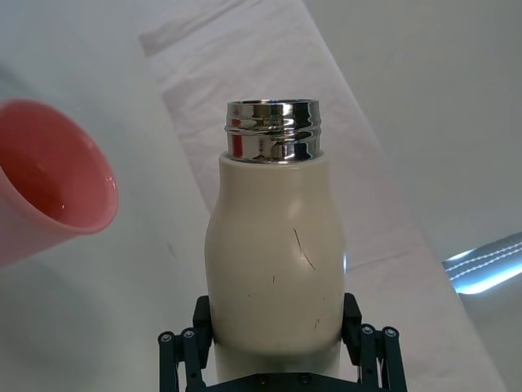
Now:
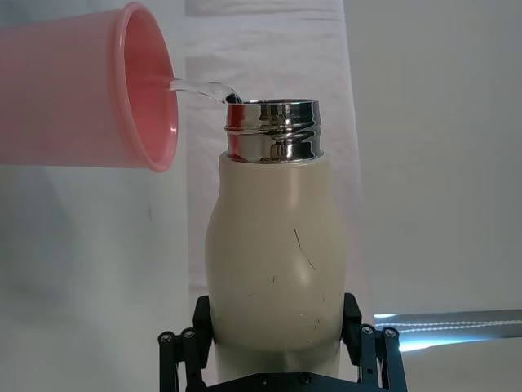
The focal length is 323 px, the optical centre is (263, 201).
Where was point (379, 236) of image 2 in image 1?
[422, 178]
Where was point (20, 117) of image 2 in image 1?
out of view
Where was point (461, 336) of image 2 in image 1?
out of view
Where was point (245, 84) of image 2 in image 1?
[227, 91]
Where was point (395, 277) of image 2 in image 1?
[455, 213]
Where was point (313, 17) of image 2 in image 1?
out of view
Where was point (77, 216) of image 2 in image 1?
[87, 284]
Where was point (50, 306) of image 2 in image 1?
[85, 372]
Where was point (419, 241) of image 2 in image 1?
[467, 166]
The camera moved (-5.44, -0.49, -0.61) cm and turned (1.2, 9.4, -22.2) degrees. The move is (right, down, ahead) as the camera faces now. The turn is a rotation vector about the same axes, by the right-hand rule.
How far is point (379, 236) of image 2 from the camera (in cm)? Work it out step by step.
Match in image 1: (422, 178)
Lens distortion: small
Corrected for the turn = (422, 178) rotated by (-1.2, -9.4, 22.2) degrees = (358, 234)
Shift in x = 358 - 379 = -21 px
Pixels from centre = 358 - 263 = 95 px
Depth = (focal length * move right - pixels from centre * move ahead) / shift = (323 * (-5.44) - 95 * (-0.61)) / (-21) = (-1757.12 - (-57.95)) / (-21) = -1699.17 / (-21) = 80.9 cm
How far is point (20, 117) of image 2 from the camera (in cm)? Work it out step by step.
Match in image 1: out of view, so can't triangulate
Depth by eye ~ 11.0 cm
